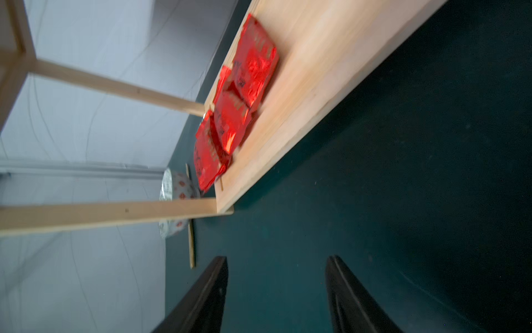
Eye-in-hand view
Depth-wise, along the approach, the red sachet near <231, 110> lies in front of the fingers by 139 millimeters.
For the TCP to aim directly at the red tea bag near <255, 59>, the required in-plane correction is 15 millimeters to the left and 90 millimeters up.
Measured along the approach axis, the fingertips are short of the red tea bag near <255, 59> by 125 millimeters.
Lining the jaws up with the red sachet near <231, 110> requires a translation of 44 millimeters to the left and 45 millimeters up.
